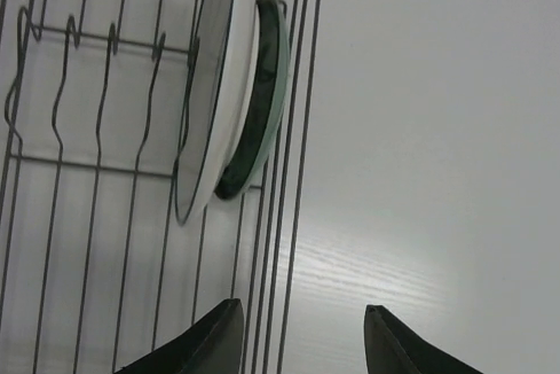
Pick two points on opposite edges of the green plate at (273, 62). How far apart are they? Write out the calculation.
Real size: about 12.5 cm
Edges: (239, 195), (280, 8)
Size in pixels = sqrt((280 - 239)^2 + (195 - 8)^2) = 191 px
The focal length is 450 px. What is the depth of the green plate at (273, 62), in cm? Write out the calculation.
Depth = focal length * real size / size in pixels = 450 * 12.5 / 191 = 29.5 cm
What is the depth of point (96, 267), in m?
0.383
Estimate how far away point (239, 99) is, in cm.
25.3
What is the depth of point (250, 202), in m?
0.407
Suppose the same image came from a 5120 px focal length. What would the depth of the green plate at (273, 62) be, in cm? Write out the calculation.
Depth = focal length * real size / size in pixels = 5120 * 12.5 / 191 = 335.1 cm
